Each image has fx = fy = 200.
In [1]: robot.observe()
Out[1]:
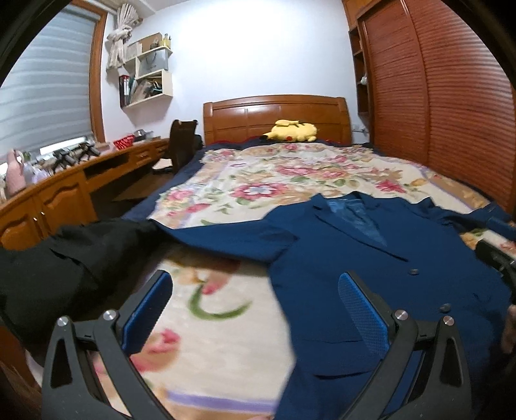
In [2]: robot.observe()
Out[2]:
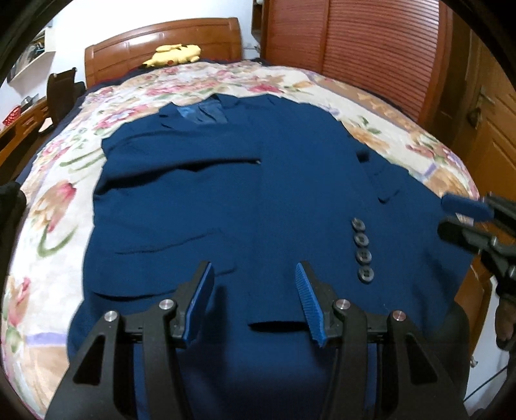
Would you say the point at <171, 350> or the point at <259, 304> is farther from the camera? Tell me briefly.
The point at <259, 304>, I'd say.
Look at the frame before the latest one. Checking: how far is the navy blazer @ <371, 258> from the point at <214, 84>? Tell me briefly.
Estimated: 204.2 cm.
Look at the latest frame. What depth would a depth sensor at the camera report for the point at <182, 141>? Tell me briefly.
Estimated at 28.4 cm.
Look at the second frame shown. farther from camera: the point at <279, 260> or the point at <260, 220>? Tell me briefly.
The point at <260, 220> lies farther out.
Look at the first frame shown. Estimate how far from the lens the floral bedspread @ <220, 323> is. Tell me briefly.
Its depth is about 23.7 cm.
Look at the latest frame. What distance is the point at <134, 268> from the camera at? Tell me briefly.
Roughly 14.0 cm from the viewpoint.
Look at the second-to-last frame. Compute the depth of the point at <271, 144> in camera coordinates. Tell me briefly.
It's 157.8 cm away.
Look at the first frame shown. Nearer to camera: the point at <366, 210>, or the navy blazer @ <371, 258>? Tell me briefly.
That's the navy blazer @ <371, 258>.
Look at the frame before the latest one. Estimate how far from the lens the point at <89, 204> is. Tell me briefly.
I'd say 81.3 cm.
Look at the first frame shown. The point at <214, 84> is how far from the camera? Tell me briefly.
The camera is 166.6 cm from the point at <214, 84>.
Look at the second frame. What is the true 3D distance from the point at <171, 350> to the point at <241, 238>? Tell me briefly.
That's roughly 12.0 cm.
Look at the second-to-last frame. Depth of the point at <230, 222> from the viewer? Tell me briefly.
It's 50.8 cm away.
